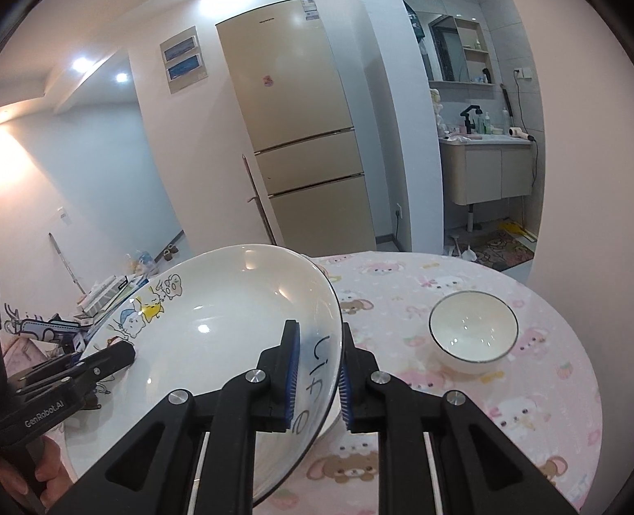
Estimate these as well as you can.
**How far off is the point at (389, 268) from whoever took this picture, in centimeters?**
48.9 centimeters, roughly.

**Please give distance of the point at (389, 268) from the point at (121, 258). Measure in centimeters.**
Roughly 299.3 centimeters.

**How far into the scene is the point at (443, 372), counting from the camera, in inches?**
About 10.5 inches.

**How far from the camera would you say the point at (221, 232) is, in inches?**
Roughly 75.5 inches from the viewpoint.

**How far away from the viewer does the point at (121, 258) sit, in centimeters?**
The depth is 226.9 centimeters.

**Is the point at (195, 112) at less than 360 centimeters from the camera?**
Yes

